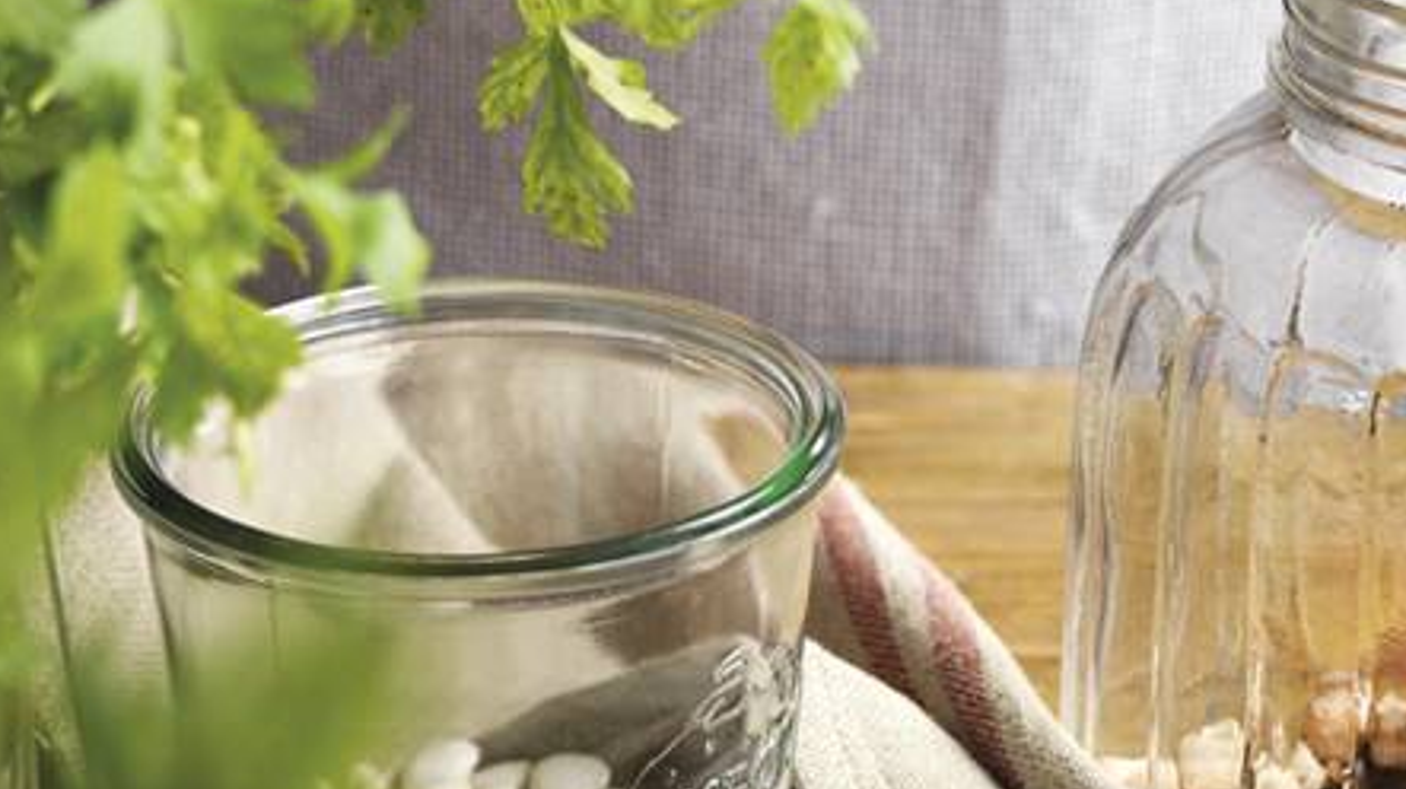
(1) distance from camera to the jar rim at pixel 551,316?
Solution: 947 mm.
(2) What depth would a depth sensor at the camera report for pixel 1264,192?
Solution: 967 mm.
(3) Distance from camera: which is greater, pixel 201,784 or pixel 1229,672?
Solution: Pixel 1229,672.
